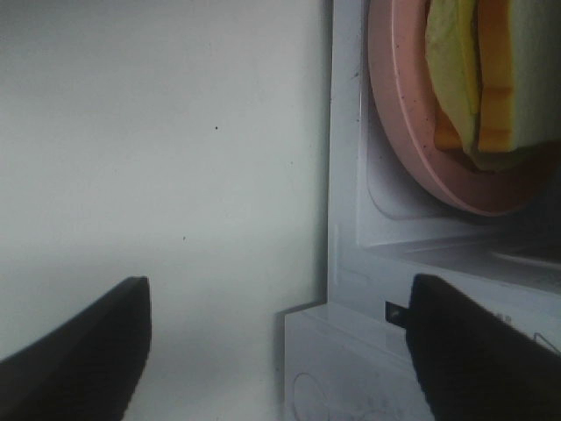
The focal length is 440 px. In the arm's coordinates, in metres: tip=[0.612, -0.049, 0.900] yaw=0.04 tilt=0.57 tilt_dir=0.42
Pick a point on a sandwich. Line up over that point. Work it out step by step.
Sandwich: pixel (478, 79)
Spot straight below the gripper: (135, 211)
Gap right in the picture ≈ 0.203 m
Gap up in the picture ≈ 0.079 m
Picture right, in the arm's axes = (cos(yaw), sin(yaw)) = (cos(0.04), sin(0.04)) = (0.999, 0.040)
Picture up, in the arm's axes = (-sin(yaw), cos(yaw)) = (-0.040, 0.999)
Move = gap right × picture right + gap up × picture up = 0.203 × (0.999, 0.040) + 0.079 × (-0.040, 0.999) = (0.200, 0.087) m
Target = tip + move = (0.612, -0.049) + (0.200, 0.087) = (0.812, 0.038) m
Length of the move = √(0.200² + 0.087²) = 0.218 m
Lined up already (within 0.02 m)? 0.218 ≥ 0.02, so no
